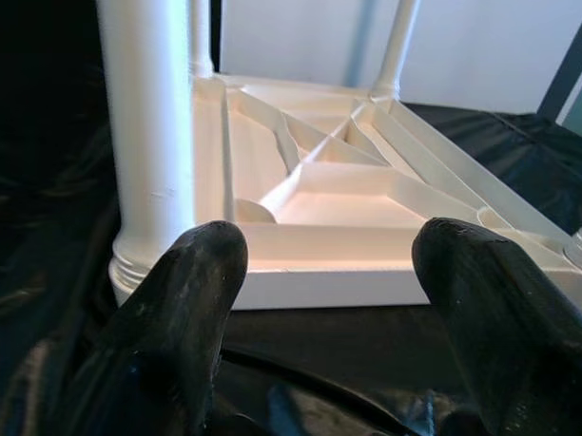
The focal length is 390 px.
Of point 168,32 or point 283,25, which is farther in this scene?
point 283,25

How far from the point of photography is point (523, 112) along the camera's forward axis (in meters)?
0.95

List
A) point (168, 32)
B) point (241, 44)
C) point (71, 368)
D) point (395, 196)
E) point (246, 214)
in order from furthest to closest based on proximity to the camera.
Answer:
point (241, 44), point (395, 196), point (246, 214), point (71, 368), point (168, 32)

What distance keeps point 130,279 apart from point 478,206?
32.6cm

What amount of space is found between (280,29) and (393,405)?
2.490ft

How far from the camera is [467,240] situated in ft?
0.26

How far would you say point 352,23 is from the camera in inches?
31.22

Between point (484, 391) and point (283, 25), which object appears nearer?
point (484, 391)

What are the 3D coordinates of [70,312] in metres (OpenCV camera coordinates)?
(-0.130, 0.056, 0.230)

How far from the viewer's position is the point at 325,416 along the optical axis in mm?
203

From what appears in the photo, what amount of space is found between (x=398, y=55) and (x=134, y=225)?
0.60 m

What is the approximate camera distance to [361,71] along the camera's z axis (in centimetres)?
84.6

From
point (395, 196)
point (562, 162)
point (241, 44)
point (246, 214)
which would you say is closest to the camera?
point (246, 214)

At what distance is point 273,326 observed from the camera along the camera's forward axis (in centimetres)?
25.9

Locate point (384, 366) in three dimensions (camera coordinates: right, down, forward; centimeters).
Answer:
(5.8, 9.2, 23.7)

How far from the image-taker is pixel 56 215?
314mm

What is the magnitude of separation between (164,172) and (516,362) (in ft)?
0.55

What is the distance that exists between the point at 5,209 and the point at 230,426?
0.863 feet

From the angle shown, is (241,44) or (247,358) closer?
(247,358)

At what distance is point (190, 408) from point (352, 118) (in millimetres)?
509

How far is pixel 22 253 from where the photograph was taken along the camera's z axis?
27.2 cm

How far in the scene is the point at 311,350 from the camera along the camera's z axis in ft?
0.80

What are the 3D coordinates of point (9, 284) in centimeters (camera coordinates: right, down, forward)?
(-17.8, 4.2, 24.6)
